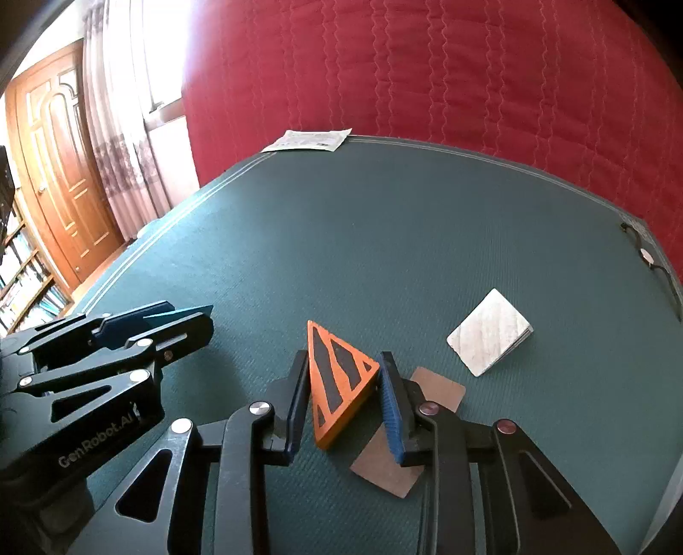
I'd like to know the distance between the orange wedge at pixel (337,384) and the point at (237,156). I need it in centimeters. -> 69.1 cm.
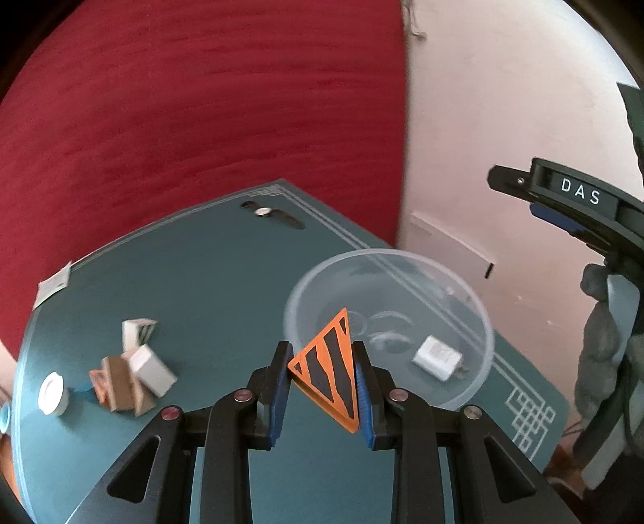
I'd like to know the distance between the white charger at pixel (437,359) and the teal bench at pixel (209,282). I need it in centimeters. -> 30.6 cm.
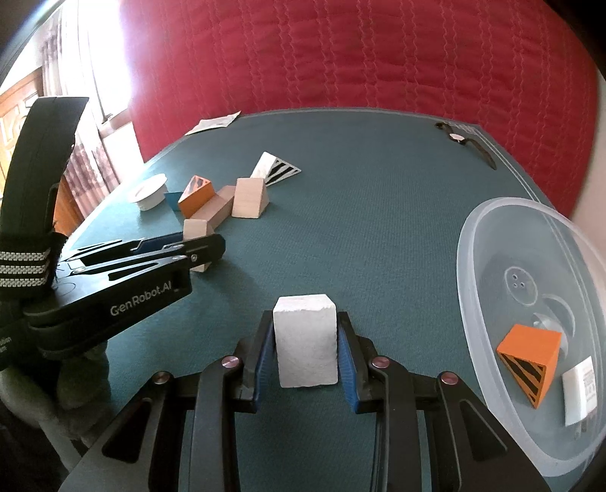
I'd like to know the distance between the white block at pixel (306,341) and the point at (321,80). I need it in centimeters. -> 58.6 cm.
